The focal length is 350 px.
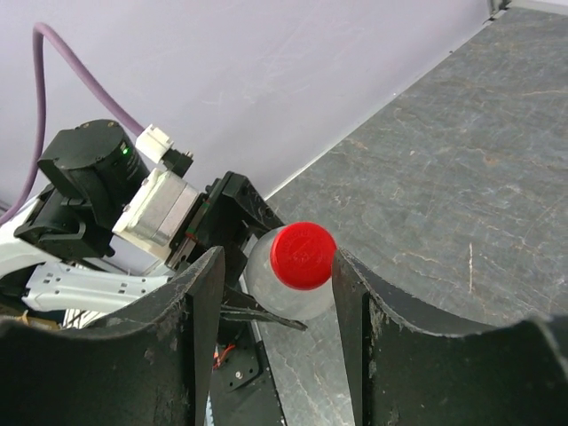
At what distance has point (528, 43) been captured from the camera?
0.576 meters

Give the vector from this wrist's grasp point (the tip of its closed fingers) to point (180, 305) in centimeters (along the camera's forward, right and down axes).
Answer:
(-6.3, -2.3, 0.5)

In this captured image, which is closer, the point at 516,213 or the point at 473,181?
the point at 516,213

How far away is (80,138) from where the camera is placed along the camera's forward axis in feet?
0.875

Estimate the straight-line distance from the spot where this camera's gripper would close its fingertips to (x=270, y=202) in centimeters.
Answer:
59.2

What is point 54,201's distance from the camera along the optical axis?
32.3cm

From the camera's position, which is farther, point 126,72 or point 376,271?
point 126,72

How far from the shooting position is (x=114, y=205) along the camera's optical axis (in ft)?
0.911

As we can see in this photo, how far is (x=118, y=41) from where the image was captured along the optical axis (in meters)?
0.564

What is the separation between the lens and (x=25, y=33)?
0.524 metres

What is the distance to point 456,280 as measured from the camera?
434 mm

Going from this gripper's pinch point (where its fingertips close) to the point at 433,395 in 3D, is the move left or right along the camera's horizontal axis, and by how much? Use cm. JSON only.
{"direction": "right", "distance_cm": 2.8}

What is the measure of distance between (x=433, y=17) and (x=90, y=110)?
682 mm

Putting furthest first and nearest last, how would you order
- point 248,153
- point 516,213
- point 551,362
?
point 248,153 > point 516,213 > point 551,362

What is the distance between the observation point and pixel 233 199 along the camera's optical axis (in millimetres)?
266

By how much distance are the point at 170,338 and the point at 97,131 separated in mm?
244

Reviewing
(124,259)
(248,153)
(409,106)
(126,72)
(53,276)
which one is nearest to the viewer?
(53,276)

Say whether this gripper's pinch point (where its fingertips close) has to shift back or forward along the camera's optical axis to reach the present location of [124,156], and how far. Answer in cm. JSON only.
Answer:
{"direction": "forward", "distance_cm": 11.3}

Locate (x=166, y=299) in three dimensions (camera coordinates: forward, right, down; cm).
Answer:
(9.1, -3.0, 2.2)

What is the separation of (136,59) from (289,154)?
0.357 metres

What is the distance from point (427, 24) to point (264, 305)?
0.699 metres

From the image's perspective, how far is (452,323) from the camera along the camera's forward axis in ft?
0.230

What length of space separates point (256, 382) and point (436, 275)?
0.302 metres

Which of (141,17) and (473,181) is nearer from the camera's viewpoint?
(473,181)

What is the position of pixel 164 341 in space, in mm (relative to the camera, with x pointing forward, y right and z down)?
(72, -24, 26)

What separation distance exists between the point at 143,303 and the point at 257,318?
233mm

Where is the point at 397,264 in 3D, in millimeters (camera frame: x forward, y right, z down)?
(494, 163, 71)
